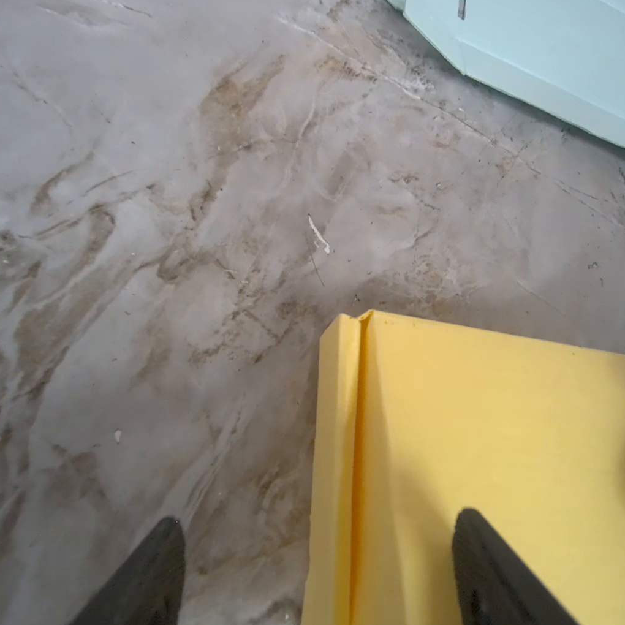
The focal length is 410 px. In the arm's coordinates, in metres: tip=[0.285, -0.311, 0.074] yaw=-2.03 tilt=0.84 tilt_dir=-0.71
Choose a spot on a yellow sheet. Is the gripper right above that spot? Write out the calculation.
Yellow sheet: at (527, 430)
Spot straight below the gripper: (267, 514)
Offset right in the picture ≈ 0.067 m
Offset up in the picture ≈ 0.024 m
Picture right, in the arm's axes = (cos(yaw), sin(yaw)) = (cos(-2.03), sin(-2.03)) = (-0.443, -0.896)
Picture up, in the arm's axes = (-sin(yaw), cos(yaw)) = (0.896, -0.443)
Move = offset right · picture right + offset up · picture up = 0.067 · (-0.443, -0.896) + 0.024 · (0.896, -0.443) = (-0.008, -0.071) m
Goal = tip + move = (0.285, -0.311) + (-0.008, -0.071) = (0.277, -0.382) m
Length of the move = √((-0.008)² + (-0.071)²) = 0.071 m
Lined up (within 0.02 m)? 0.071 ≥ 0.02, so no
